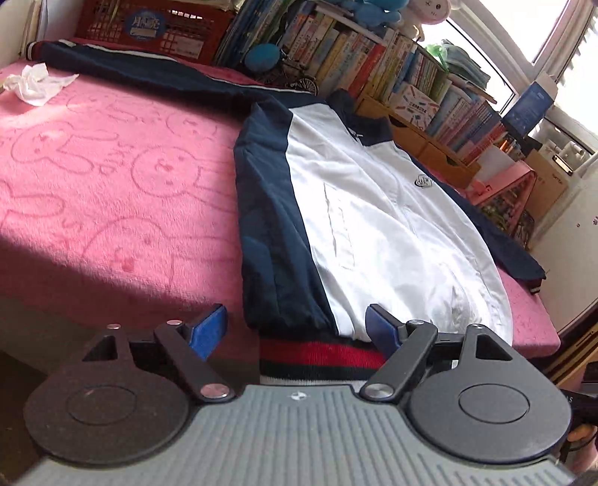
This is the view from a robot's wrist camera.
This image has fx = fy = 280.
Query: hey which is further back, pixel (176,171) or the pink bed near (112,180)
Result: pixel (176,171)
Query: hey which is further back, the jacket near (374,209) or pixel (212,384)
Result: jacket near (374,209)
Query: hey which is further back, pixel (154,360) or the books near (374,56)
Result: books near (374,56)
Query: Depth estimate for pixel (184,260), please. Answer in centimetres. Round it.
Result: 16
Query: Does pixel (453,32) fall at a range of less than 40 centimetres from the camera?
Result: No
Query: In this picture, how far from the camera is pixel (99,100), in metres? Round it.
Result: 0.23
